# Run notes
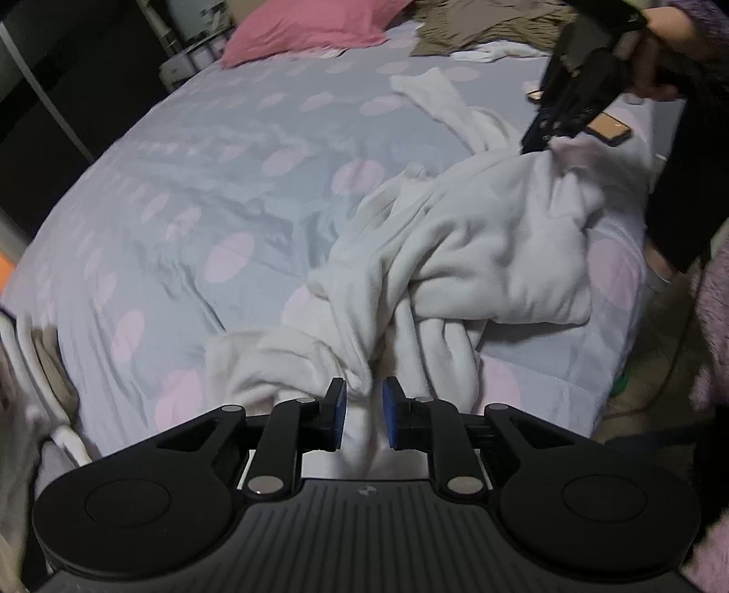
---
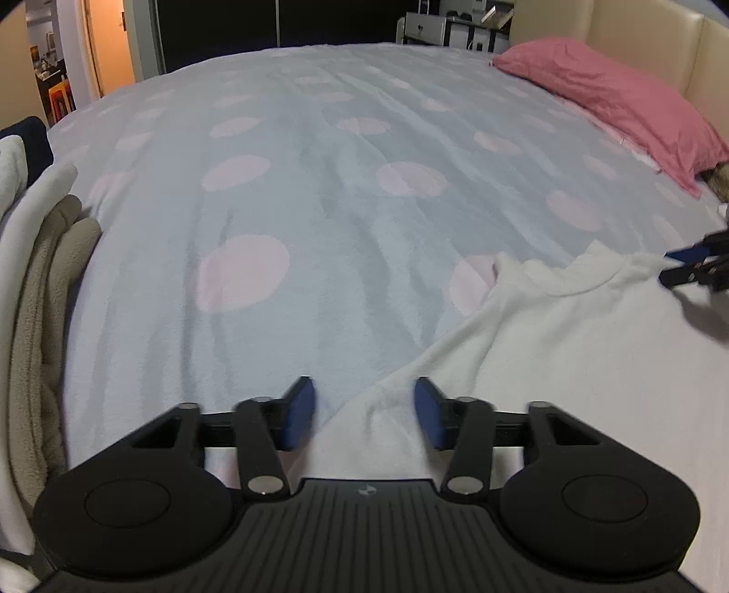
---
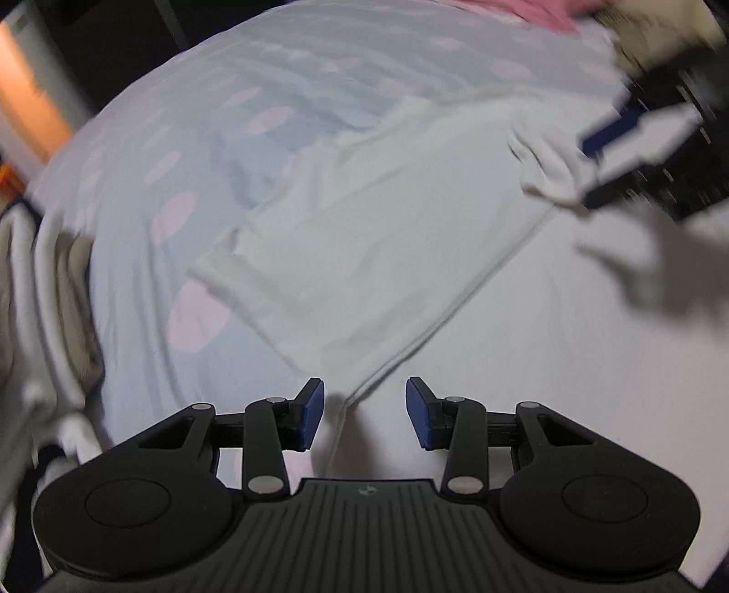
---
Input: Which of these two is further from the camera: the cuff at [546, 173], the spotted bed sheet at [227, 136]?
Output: the spotted bed sheet
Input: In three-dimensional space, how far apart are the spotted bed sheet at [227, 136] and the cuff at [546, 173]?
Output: around 39.9 centimeters
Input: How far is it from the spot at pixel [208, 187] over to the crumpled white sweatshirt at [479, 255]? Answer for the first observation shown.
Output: around 45.3 centimeters
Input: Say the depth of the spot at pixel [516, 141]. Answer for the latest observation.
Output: around 28.5 centimeters
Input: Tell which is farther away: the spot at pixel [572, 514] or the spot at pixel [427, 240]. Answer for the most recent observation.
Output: the spot at pixel [427, 240]
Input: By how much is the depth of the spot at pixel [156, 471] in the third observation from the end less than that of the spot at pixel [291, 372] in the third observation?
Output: 15.8 centimeters
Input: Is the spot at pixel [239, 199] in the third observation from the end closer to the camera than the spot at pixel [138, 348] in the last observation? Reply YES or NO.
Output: NO
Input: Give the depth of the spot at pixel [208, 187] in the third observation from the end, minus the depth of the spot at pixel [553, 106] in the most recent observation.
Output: 17.0 centimeters
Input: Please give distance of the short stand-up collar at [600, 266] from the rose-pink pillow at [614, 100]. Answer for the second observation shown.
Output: around 67.8 centimeters
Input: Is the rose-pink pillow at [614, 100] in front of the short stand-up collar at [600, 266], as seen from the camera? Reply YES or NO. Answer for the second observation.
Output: NO
